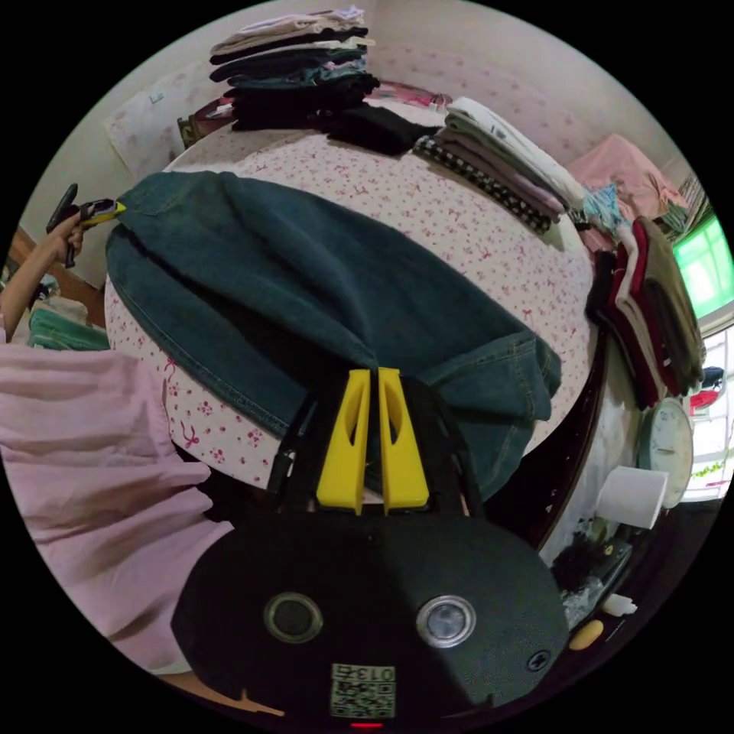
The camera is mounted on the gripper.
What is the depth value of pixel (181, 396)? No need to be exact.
0.22m
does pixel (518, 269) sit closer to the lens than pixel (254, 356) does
No
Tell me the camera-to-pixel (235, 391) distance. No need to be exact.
0.23m
